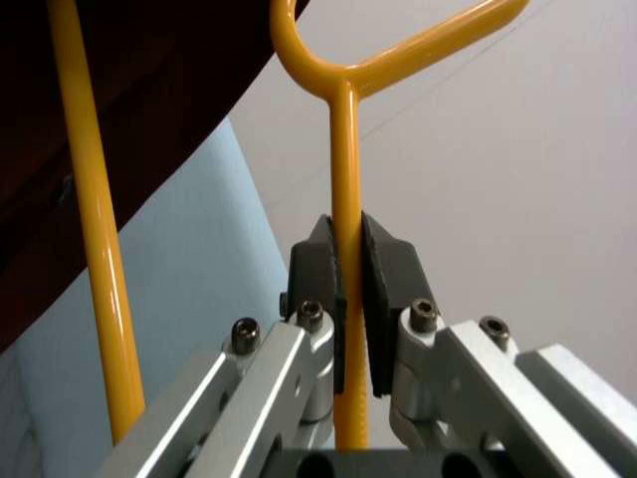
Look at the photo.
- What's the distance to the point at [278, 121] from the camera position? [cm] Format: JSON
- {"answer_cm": 66}
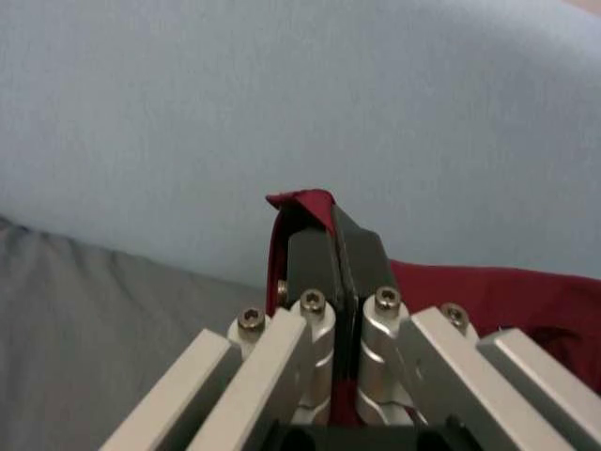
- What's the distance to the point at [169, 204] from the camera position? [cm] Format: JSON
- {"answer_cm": 43}
